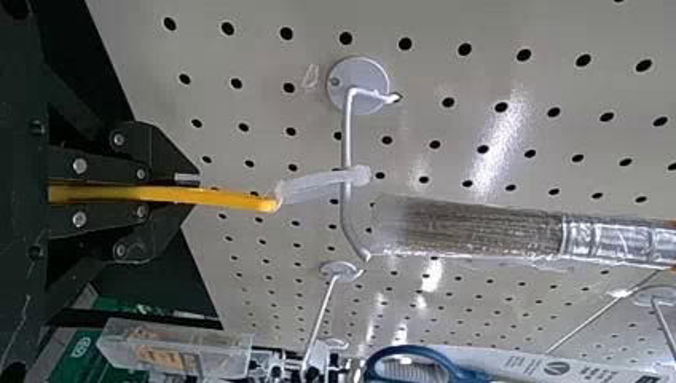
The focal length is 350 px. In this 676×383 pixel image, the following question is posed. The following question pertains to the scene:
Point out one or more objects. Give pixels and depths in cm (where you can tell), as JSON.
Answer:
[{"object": "metal hook", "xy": [346, 160], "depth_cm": 14.8}, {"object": "white tie", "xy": [319, 185]}]

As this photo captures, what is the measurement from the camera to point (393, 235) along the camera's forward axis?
113mm

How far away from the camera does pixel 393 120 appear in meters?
0.198

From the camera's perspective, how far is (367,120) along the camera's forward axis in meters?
0.199

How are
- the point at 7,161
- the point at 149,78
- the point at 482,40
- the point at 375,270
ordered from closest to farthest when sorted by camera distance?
the point at 7,161, the point at 482,40, the point at 149,78, the point at 375,270

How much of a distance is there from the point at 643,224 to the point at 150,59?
0.225m

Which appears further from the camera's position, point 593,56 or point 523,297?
point 523,297

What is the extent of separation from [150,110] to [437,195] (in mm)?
191

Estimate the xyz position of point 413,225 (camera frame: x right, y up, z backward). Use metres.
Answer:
(0.024, -0.012, -0.112)

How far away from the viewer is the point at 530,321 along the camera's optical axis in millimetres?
363

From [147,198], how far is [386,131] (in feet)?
0.433

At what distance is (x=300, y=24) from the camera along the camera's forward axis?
6.48 inches

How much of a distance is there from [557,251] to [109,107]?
0.845ft

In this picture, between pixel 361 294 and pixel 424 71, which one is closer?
pixel 424 71

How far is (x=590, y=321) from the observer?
355 millimetres

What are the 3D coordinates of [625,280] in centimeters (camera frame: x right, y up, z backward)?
(24.9, -7.8, -29.5)

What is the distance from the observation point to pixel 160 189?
122 mm

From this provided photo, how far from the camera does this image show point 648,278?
0.292 meters
